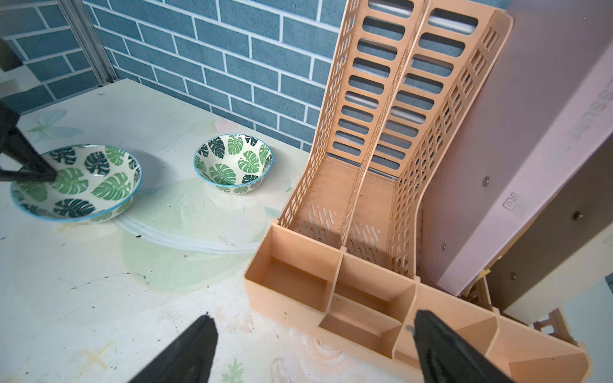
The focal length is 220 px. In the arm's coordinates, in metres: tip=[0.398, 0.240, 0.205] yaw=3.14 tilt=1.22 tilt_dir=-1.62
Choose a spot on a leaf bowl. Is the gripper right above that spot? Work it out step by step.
Leaf bowl: pixel (88, 196)
Going straight down, the gripper lands at: (285, 376)
Error right in the picture ≈ -0.322 m
Error up in the picture ≈ 0.199 m
Picture right, in the arm's axes = (cos(yaw), sin(yaw)) = (cos(3.14), sin(3.14)) = (-1.000, 0.002)
Picture up, in the arm's axes = (-sin(yaw), cos(yaw)) = (-0.002, -1.000)
Move = error right * picture right + error up * picture up = -0.322 * (-1.000, 0.002) + 0.199 * (-0.002, -1.000) = (0.322, -0.200) m
Goal = tip + move = (0.398, 0.240) + (0.322, -0.200) = (0.720, 0.040) m
Distance to move = sqrt(0.322^2 + (-0.200)^2) = 0.379 m
Lined up (within 0.02 m)? 0.379 >= 0.02, so no
